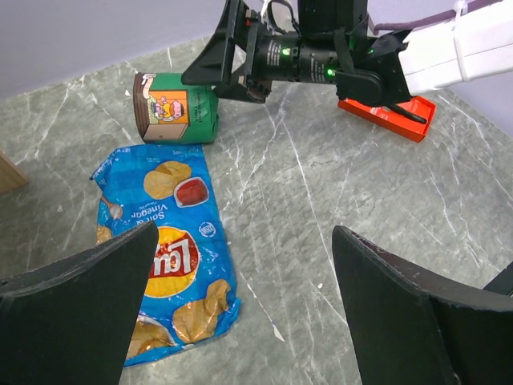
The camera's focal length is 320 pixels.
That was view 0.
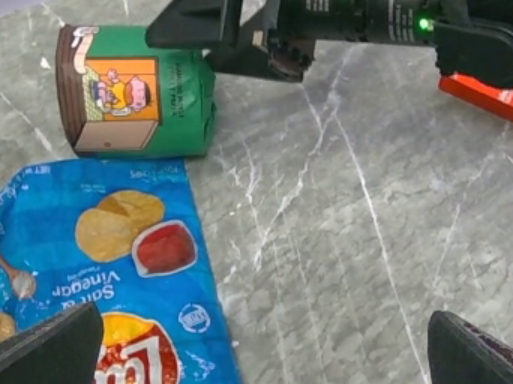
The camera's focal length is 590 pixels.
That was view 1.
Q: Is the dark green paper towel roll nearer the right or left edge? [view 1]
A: left
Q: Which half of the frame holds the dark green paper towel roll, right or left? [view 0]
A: left
